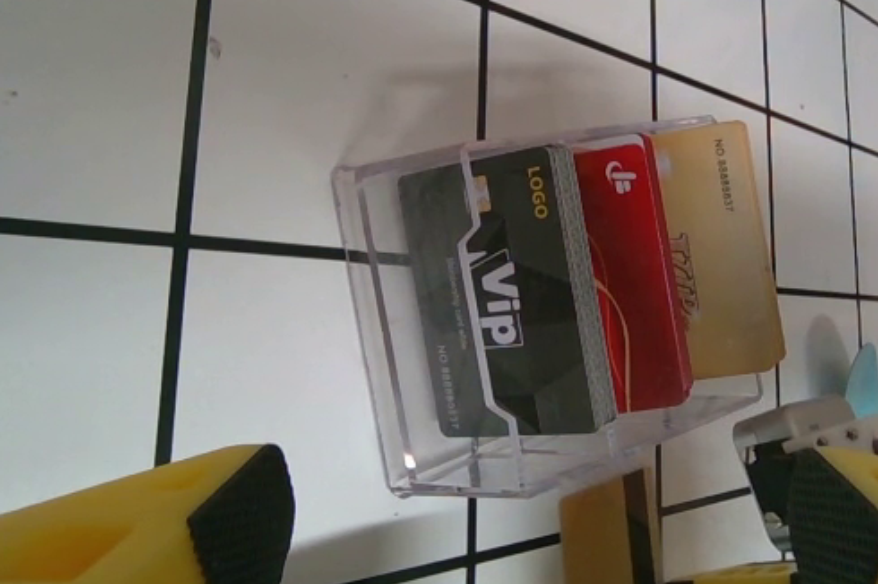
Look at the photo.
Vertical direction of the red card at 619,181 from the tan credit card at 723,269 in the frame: up
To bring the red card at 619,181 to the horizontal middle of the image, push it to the left.
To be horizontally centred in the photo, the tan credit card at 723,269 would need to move left.
